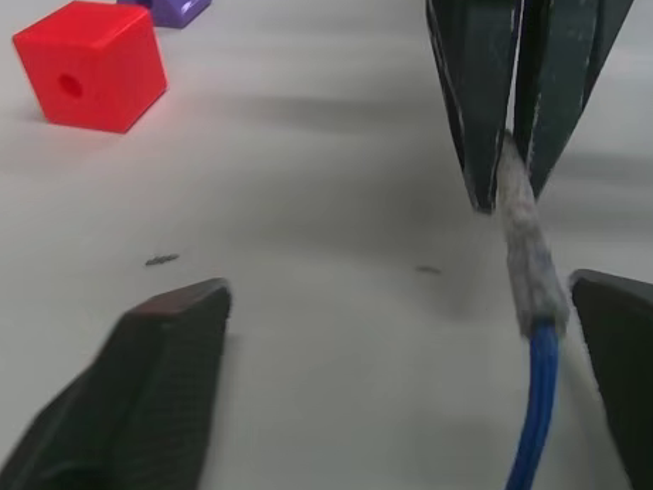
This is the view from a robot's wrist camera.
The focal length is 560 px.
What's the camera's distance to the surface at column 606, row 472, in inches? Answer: 3.5 in
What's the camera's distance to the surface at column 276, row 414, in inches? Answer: 4.1 in
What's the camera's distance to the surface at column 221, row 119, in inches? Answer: 7.0 in
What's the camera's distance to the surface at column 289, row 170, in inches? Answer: 6.2 in
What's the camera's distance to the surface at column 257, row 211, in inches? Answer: 5.7 in
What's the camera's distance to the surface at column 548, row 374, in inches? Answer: 2.7 in
